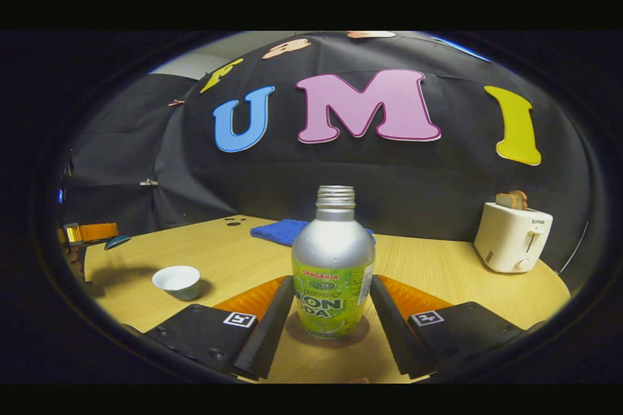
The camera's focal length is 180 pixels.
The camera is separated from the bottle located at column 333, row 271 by 11cm.
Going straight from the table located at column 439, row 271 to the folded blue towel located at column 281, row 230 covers 40cm.
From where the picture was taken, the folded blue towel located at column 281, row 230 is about 46cm away.
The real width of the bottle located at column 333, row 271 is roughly 6cm.
